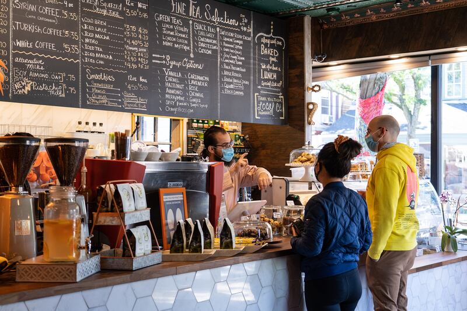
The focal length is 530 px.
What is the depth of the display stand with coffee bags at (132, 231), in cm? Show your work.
Opposite edges: (126, 180), (126, 270)
True span ≈ 37.0 cm
Apparent span = 270 - 180 = 90 px
Depth = focal length · true span / apparent span = 530 · 37.0 / 90 = 217.9 cm
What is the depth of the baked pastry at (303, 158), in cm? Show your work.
Opposite edges: (292, 160), (314, 162)
True span ≈ 20.1 cm
Apparent span = √((314 - 292)² + (162 - 160)²) = 22 px
Depth = focal length · true span / apparent span = 530 · 20.1 / 22 = 484.2 cm
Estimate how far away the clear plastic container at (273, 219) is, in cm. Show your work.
Opposite edges: (273, 205), (273, 235)
True span ≈ 18.8 cm
Apparent span = 235 - 205 = 30 px
Depth = focal length · true span / apparent span = 530 · 18.8 / 30 = 332.1 cm
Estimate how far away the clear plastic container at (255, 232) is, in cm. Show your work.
Opposite edges: (234, 230), (272, 230)
True span ≈ 21.2 cm
Apparent span = 272 - 234 = 38 px
Depth = focal length · true span / apparent span = 530 · 21.2 / 38 = 295.7 cm
